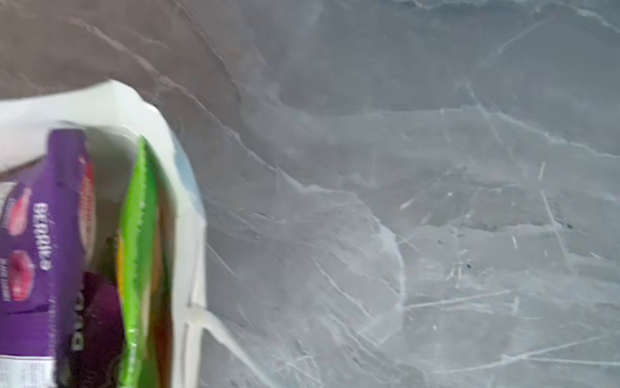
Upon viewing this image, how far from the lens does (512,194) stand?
36.2cm

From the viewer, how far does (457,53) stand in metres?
0.39

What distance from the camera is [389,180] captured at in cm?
37.3

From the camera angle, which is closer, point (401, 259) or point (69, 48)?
point (401, 259)

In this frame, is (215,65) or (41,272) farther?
(215,65)

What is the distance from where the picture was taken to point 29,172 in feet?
0.60

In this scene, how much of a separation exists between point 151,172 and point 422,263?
0.758 ft

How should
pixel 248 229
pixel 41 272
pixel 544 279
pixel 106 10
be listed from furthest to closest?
pixel 106 10
pixel 248 229
pixel 544 279
pixel 41 272

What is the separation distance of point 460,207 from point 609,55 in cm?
13.7

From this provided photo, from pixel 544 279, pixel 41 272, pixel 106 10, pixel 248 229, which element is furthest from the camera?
pixel 106 10

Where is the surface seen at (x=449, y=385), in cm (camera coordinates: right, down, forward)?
(8.1, 11.0, 34.0)

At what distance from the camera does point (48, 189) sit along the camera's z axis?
0.17m

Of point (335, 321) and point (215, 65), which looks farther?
point (215, 65)

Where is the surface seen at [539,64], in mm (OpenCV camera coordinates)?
(152, -84, 380)

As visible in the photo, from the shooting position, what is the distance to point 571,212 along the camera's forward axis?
35.6 cm

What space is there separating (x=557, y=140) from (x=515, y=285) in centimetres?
9.5

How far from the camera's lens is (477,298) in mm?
349

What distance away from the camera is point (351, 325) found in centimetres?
35.3

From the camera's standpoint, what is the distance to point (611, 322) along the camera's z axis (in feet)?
1.11

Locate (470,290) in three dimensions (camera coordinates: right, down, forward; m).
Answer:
(0.097, 0.057, 0.351)

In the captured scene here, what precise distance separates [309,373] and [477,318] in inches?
4.39

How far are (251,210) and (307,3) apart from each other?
0.17 m

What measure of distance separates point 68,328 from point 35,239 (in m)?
0.03
